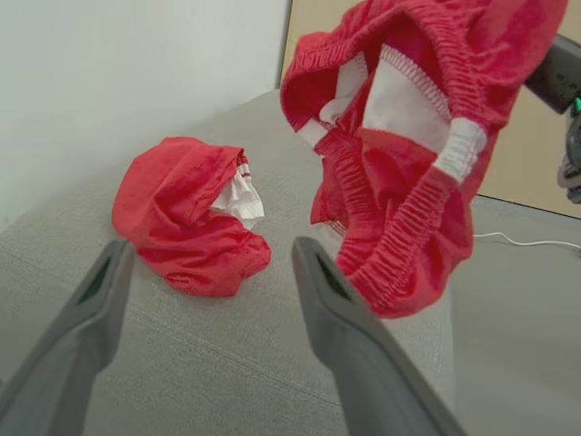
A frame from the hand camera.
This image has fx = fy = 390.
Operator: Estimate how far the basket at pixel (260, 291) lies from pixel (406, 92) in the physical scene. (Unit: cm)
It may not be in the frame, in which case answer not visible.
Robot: not visible
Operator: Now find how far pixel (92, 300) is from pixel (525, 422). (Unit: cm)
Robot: 87.5 centimeters.
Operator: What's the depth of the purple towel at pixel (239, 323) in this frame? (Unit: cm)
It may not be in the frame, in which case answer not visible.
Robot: not visible
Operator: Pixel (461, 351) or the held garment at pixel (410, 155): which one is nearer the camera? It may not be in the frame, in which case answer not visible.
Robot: The held garment at pixel (410, 155).
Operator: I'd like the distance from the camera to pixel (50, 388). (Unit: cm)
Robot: 5.8 centimeters.
